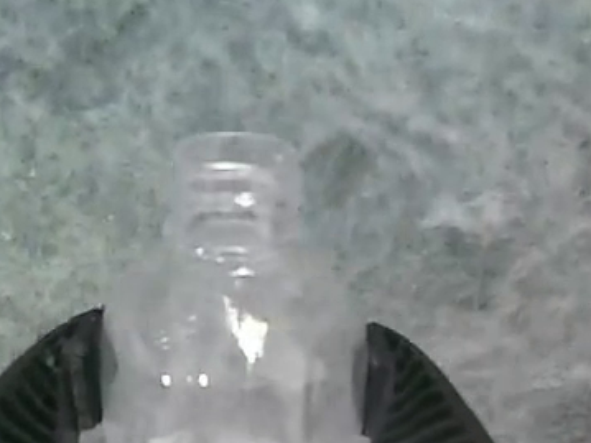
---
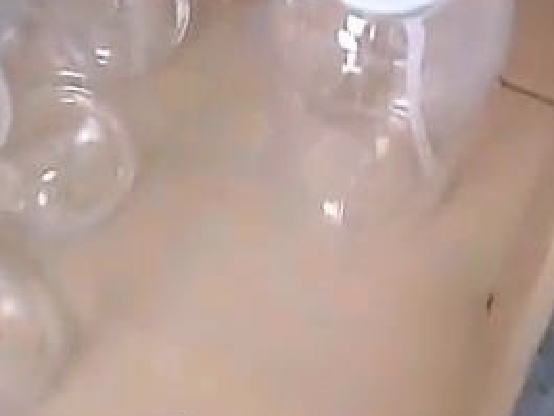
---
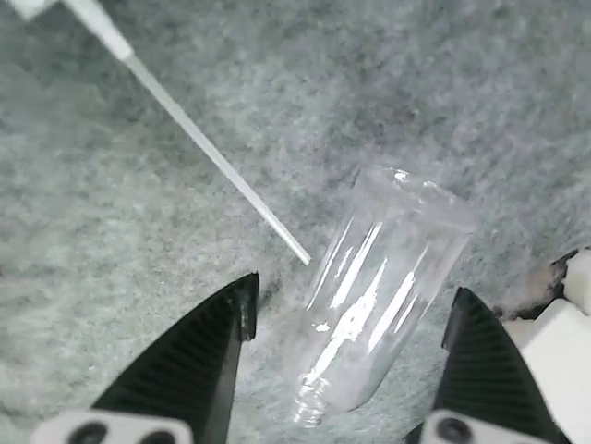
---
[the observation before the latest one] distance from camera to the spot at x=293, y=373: 9.5 in
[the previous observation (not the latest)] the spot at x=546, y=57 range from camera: 9.3 in
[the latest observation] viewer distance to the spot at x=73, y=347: 6.5 in
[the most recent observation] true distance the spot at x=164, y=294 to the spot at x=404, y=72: 4.8 in
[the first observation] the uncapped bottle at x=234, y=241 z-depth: 5.0 in
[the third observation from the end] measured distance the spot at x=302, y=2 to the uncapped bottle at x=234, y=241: 1.6 in
